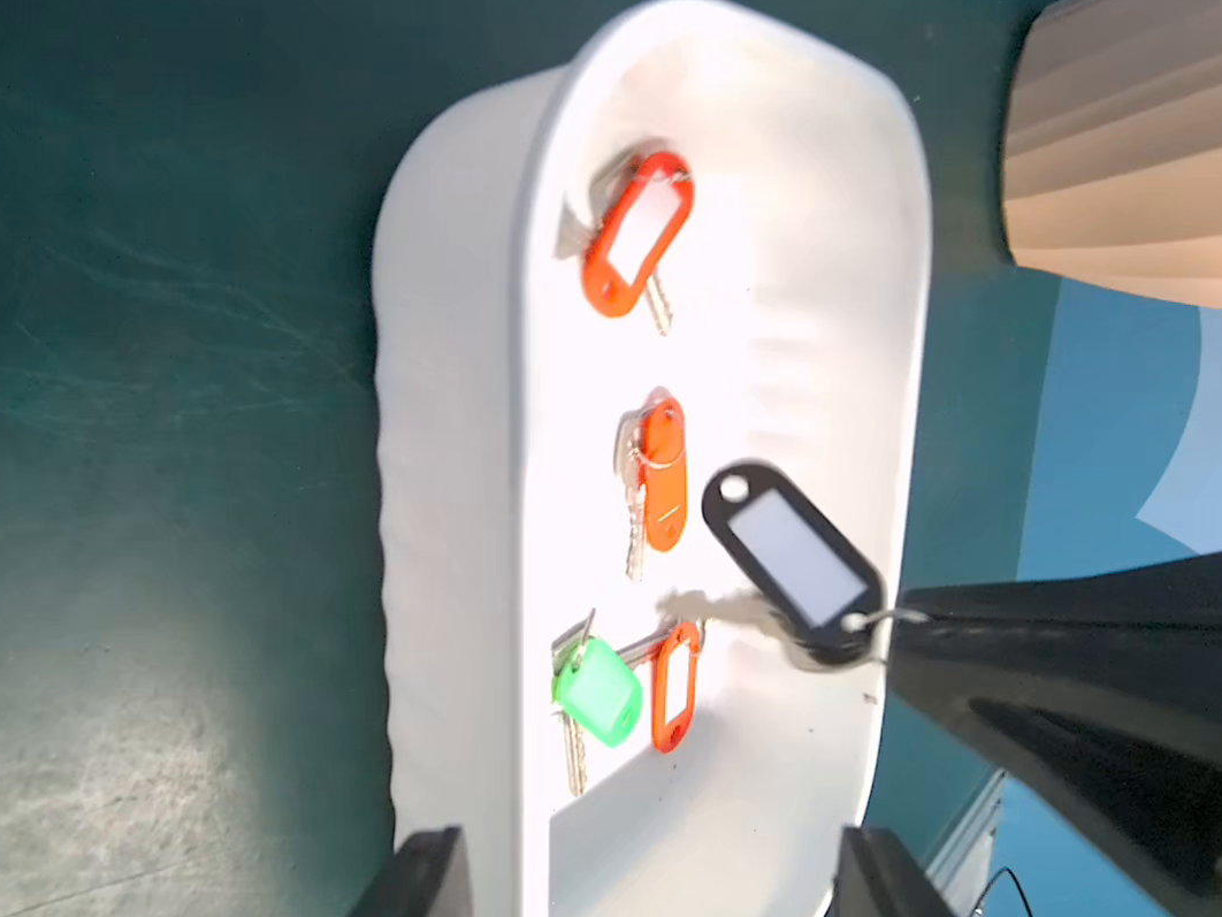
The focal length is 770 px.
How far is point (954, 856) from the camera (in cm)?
63.1
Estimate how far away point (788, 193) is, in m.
0.222
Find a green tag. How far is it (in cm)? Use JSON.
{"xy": [594, 688], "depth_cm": 23.3}
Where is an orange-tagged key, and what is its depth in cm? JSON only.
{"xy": [663, 420], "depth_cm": 23.6}
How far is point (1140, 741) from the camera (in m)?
0.137
